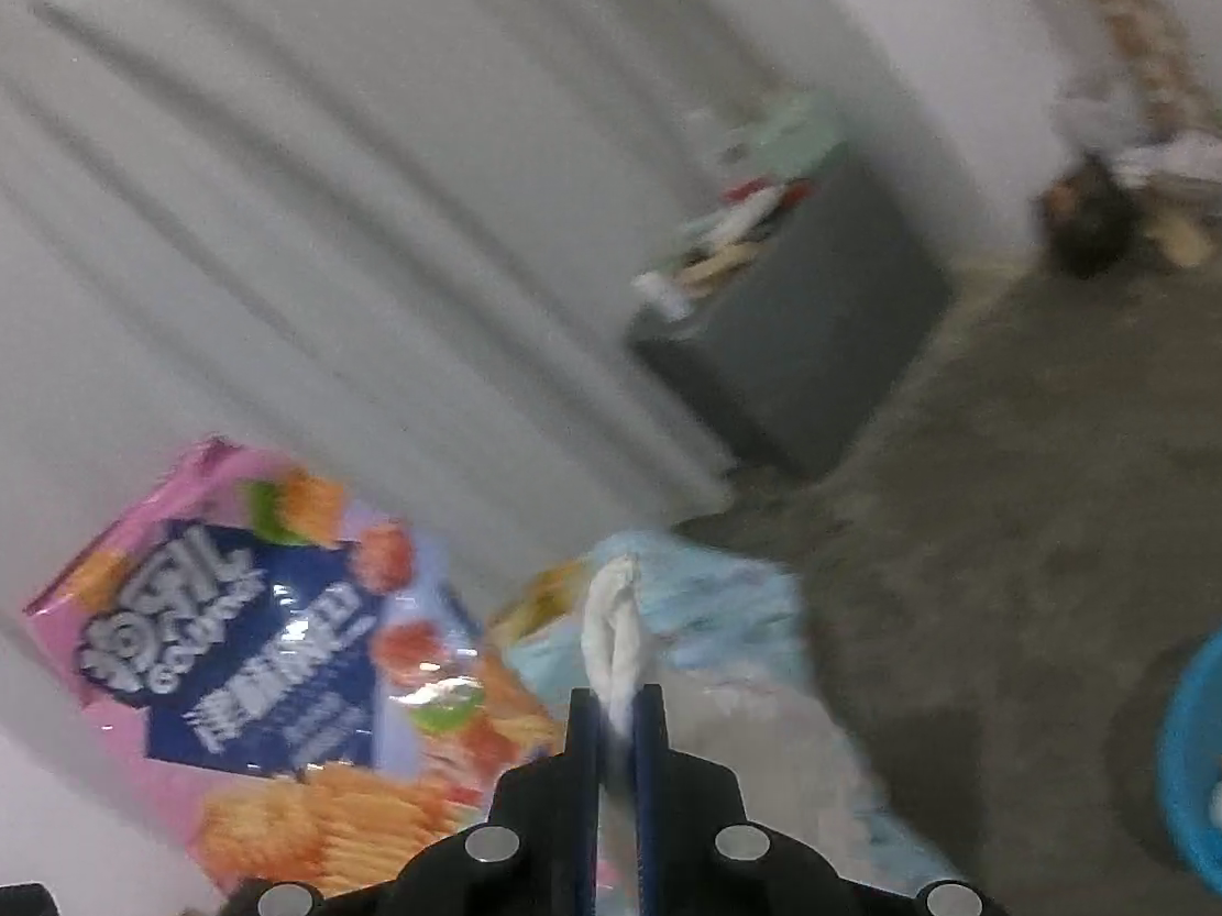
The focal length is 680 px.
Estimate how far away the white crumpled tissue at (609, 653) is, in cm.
13.0
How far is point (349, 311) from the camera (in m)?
1.06
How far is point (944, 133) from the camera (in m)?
1.13
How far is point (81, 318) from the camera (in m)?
0.86
